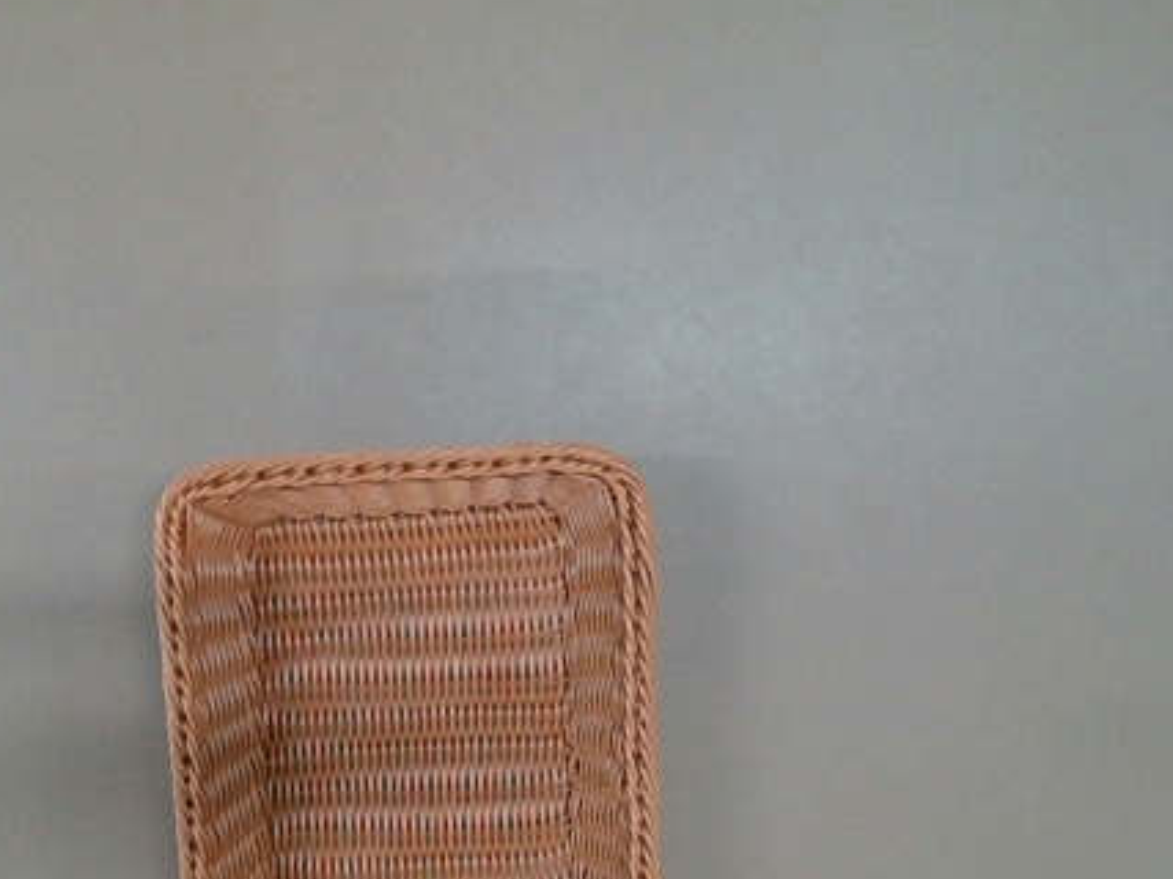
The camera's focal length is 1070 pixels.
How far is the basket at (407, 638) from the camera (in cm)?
53.8
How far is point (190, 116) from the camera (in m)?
0.556
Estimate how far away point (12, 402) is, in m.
0.577
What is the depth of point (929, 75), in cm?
54.0
